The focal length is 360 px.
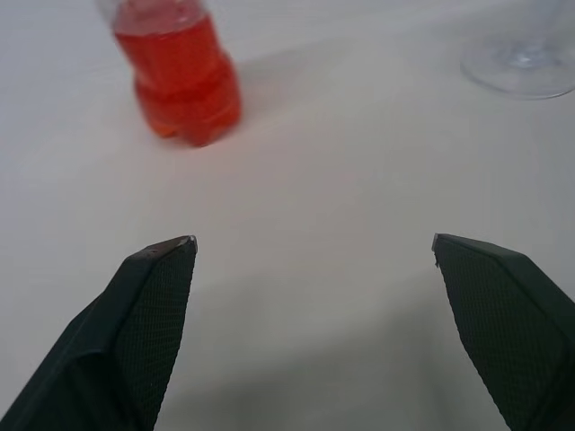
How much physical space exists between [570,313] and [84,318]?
0.086 m

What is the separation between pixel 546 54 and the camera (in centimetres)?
21.7

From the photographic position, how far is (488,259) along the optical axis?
77 mm

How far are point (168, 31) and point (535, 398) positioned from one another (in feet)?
0.581

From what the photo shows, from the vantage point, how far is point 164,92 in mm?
174

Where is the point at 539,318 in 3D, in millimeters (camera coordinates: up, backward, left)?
(-18, -62, -45)

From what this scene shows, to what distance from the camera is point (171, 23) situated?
0.513 feet

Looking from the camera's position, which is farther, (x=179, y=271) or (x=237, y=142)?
(x=237, y=142)

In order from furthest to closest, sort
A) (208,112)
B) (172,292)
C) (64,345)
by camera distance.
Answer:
(208,112) > (172,292) > (64,345)

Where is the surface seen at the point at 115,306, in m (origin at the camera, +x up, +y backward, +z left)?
(-0.016, -0.064, 0.031)

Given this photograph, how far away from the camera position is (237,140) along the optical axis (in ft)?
0.647

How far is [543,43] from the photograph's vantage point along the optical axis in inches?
8.77

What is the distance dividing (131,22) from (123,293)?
0.452ft

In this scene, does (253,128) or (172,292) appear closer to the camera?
(172,292)

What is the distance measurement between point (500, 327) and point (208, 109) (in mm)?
161

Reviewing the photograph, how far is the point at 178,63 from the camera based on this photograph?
166 millimetres

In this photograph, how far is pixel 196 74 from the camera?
172 mm

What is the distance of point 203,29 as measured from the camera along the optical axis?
0.544 ft

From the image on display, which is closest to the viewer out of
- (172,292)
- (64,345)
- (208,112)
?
(64,345)

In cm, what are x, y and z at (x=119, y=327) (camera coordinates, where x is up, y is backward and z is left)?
(-1.9, -6.1, 2.9)

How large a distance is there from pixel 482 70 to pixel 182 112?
179 millimetres
